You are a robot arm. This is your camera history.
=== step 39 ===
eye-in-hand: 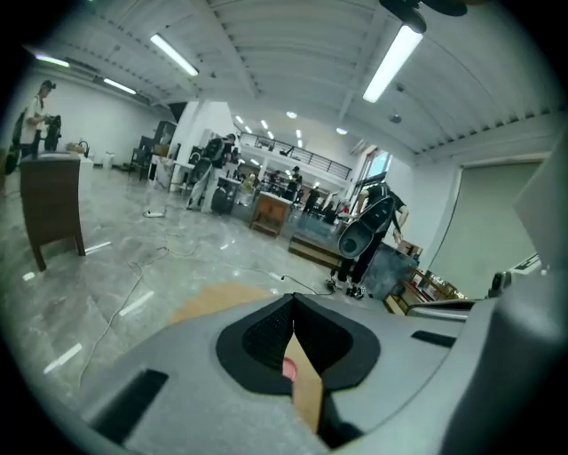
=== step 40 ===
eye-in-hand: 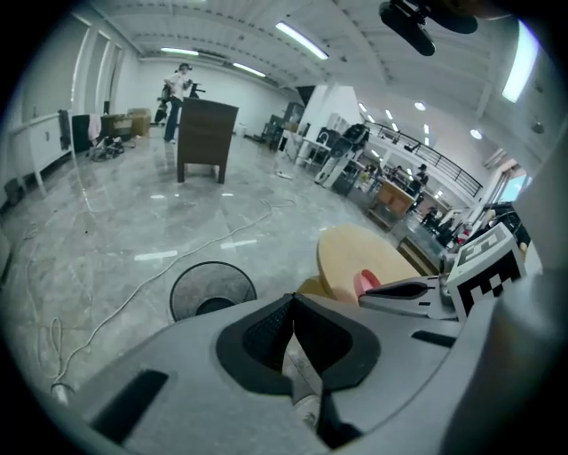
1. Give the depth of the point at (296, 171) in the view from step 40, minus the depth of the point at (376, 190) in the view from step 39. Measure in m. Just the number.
1.34
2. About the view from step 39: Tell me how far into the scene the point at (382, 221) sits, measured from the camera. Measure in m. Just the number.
1.36
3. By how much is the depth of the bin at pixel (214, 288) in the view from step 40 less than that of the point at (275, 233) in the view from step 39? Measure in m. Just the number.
2.05
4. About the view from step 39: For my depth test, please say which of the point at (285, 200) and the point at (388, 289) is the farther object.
point at (285, 200)
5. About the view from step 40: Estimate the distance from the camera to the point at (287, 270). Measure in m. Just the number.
0.78
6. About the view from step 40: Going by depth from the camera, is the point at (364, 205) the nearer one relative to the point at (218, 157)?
no
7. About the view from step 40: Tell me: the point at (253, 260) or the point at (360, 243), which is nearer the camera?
point at (360, 243)
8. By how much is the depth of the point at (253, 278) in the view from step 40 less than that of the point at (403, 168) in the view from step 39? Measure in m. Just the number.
1.83
